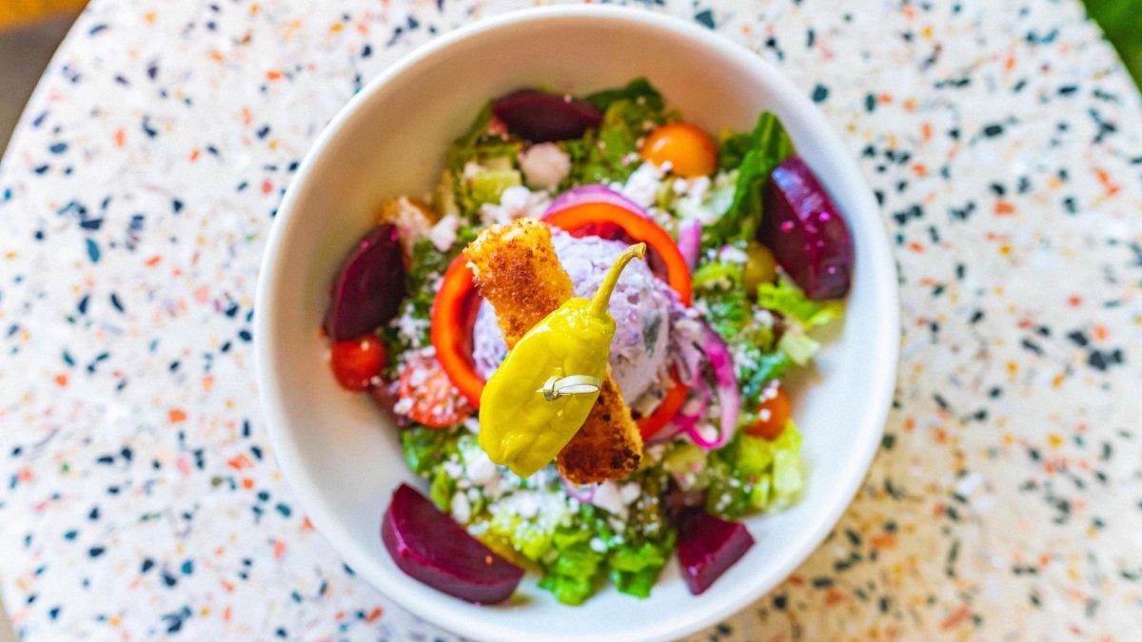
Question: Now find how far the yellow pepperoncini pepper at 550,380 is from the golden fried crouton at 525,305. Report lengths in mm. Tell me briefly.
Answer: Around 41 mm, point to point.

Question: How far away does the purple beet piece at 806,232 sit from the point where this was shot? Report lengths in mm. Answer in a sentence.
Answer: It's roughly 437 mm from the lens.

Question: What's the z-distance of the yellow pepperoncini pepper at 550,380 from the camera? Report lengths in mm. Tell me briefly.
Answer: Looks like 343 mm.

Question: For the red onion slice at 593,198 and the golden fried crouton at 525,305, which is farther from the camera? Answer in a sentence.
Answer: The red onion slice lies farther out.

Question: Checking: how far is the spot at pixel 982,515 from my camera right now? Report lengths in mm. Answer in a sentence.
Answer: It's about 468 mm away.

